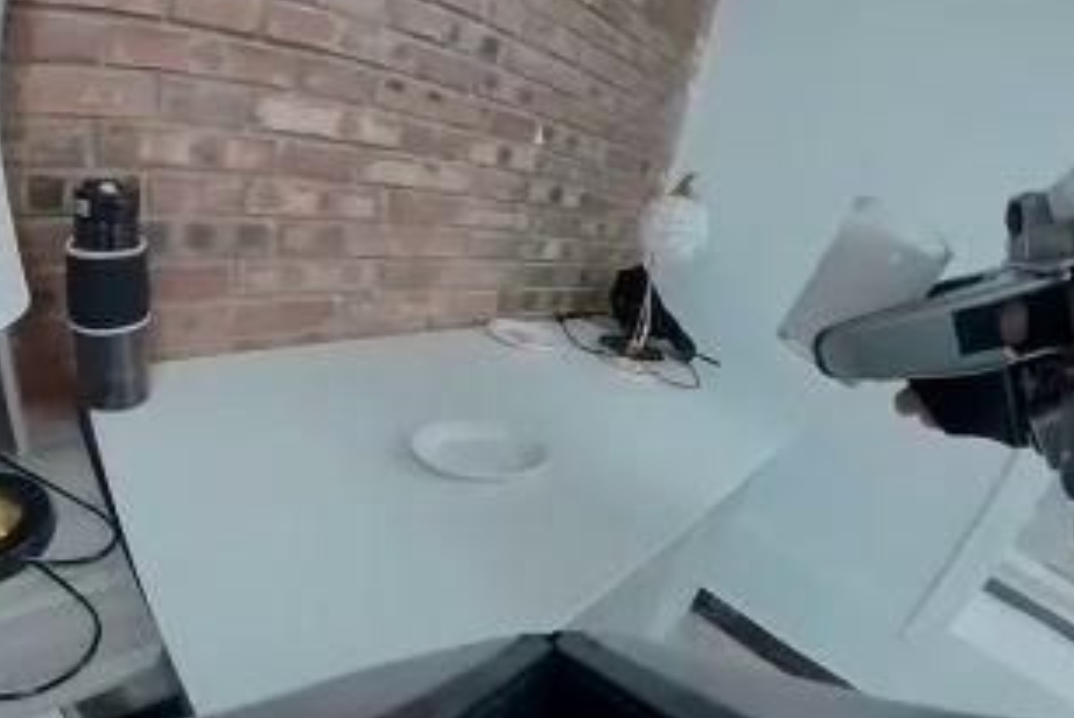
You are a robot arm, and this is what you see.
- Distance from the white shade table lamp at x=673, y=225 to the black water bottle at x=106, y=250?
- I'd say 850 millimeters.
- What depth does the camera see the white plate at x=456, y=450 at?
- 642 millimeters from the camera.
